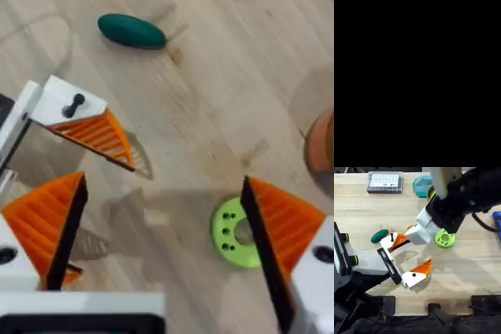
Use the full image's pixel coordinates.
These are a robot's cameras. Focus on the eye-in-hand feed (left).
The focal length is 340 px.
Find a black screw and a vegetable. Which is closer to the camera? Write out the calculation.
Black screw: at (75, 103), depth ≈ 27.0 cm
Vegetable: at (131, 31), depth ≈ 42.9 cm
Compare the depths: 27.0 < 42.9
Closer to the camera: black screw
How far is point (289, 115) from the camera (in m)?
0.450
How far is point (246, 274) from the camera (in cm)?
44.2
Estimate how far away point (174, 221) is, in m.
0.446
